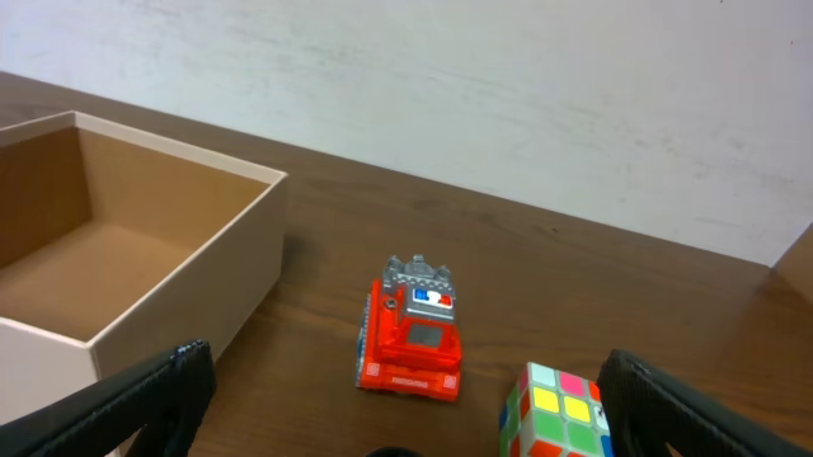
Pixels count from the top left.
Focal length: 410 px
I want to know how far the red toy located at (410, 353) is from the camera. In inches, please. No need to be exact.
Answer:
Roughly 10 inches.
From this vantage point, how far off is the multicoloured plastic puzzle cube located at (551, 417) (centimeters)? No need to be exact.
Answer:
Roughly 23 centimeters.
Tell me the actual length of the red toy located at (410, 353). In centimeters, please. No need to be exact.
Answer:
Roughly 10 centimeters.
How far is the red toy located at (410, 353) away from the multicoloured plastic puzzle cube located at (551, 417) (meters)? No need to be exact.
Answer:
Roughly 0.09 meters.
